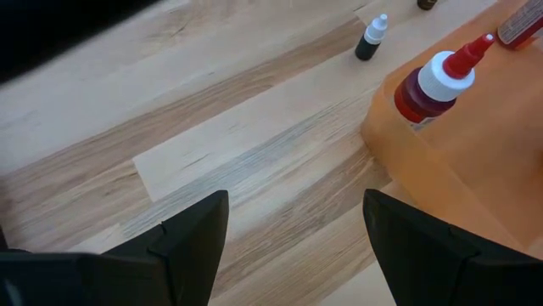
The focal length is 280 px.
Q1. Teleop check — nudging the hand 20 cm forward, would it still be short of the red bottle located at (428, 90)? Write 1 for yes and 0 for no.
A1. 0

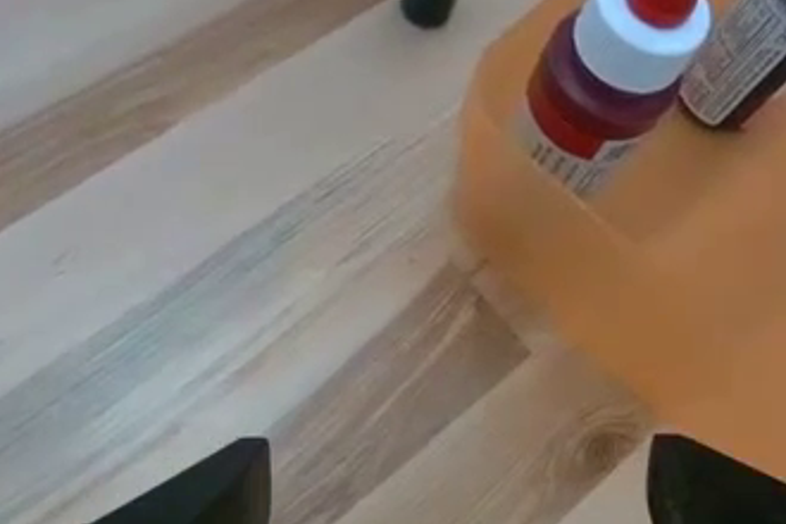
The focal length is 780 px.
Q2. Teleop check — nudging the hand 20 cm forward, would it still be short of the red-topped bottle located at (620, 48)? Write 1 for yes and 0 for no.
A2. 0

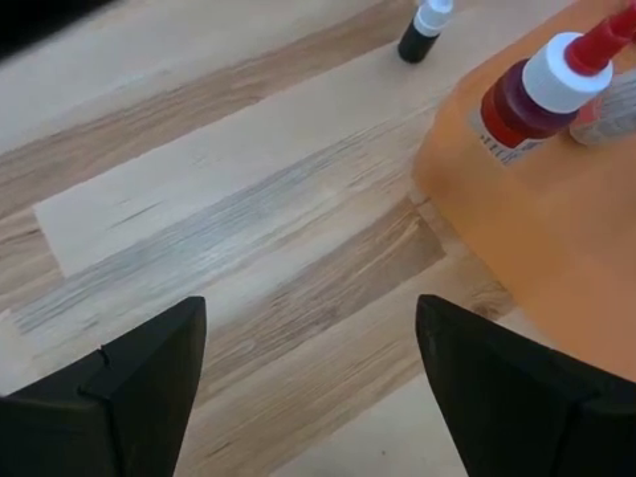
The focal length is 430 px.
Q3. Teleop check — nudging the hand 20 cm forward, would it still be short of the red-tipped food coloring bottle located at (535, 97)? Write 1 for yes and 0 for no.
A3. 0

